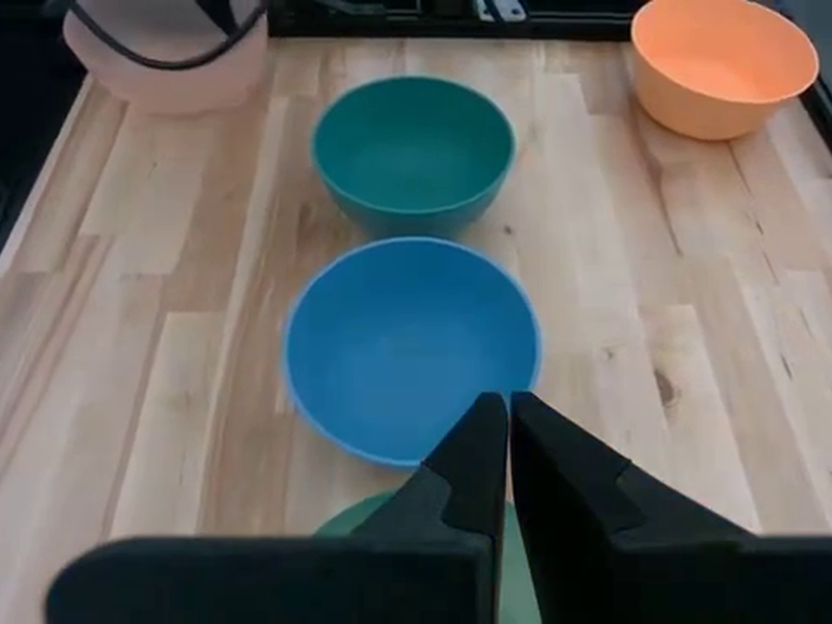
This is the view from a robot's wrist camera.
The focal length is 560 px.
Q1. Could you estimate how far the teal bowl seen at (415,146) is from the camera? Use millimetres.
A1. 480 mm or so.

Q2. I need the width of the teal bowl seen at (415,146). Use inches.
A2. I'd estimate 5.8 in.

